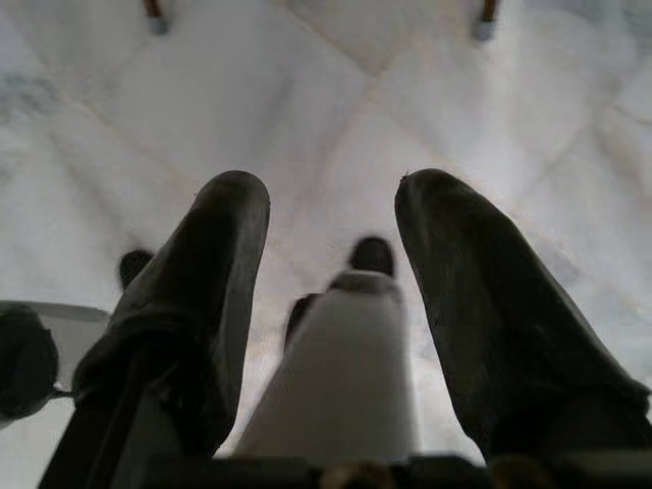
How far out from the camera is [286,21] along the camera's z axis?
0.579 meters

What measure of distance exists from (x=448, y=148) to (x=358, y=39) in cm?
19.9

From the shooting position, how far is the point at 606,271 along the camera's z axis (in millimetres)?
575

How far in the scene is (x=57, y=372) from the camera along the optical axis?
34.5 cm

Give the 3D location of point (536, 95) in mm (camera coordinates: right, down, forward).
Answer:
(289, -196, 557)

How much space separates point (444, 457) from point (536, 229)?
0.597 metres

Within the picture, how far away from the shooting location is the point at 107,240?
633mm

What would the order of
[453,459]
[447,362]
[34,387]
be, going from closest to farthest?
[453,459], [447,362], [34,387]

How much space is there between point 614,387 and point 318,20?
610 mm

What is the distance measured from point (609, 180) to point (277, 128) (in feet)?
1.546

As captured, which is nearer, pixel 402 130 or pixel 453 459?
pixel 453 459

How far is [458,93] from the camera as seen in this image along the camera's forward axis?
56.5cm

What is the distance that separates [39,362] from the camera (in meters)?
0.333

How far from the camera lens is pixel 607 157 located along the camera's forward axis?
1.839ft

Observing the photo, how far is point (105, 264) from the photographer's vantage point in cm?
63.7

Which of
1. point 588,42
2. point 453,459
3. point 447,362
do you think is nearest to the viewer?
point 453,459

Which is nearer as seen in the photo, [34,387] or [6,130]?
[34,387]

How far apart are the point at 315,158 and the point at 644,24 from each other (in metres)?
0.469

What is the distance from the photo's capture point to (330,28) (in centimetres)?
57.4

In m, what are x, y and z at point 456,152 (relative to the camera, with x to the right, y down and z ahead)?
(0.184, -0.121, 0.574)

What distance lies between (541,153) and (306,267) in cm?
36.9

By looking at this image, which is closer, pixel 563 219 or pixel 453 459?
pixel 453 459

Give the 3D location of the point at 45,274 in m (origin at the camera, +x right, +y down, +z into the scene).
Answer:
(-0.446, 0.058, 0.648)
